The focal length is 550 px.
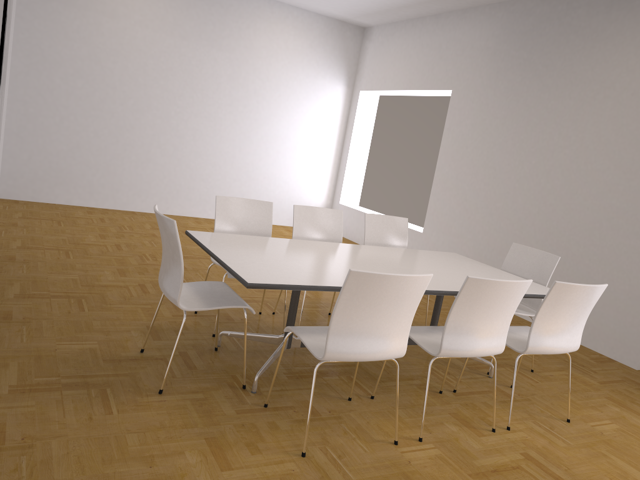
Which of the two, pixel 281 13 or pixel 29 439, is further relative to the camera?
pixel 281 13

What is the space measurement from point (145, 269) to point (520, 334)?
342 centimetres

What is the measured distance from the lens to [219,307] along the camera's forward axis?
3033 millimetres

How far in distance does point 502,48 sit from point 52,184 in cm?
616

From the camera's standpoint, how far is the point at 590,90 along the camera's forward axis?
550 centimetres

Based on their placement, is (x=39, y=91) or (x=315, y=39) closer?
(x=39, y=91)

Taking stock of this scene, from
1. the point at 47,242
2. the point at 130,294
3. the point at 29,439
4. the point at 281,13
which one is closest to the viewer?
the point at 29,439

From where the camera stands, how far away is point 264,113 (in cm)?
885

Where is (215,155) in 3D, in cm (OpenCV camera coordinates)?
(-163, -113, 863)

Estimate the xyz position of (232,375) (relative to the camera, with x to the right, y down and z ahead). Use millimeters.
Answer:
(-523, 882, 3326)

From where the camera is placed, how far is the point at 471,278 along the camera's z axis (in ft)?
9.15

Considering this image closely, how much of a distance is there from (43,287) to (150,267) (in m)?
1.19

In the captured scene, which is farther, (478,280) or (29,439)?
(478,280)

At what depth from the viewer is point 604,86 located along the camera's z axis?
17.6ft

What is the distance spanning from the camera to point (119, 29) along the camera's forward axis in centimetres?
763

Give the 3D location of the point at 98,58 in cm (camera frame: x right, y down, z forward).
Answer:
(-304, -233, 759)

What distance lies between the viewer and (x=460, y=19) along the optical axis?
726 cm

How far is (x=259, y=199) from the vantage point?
912 cm

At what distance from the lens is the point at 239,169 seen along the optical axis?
8857mm

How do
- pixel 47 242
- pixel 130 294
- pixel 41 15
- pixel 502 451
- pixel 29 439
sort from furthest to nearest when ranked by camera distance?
1. pixel 41 15
2. pixel 47 242
3. pixel 130 294
4. pixel 502 451
5. pixel 29 439

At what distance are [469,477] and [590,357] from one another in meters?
2.91

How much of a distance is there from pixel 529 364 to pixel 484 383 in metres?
0.81

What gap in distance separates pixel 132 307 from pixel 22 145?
4456 mm
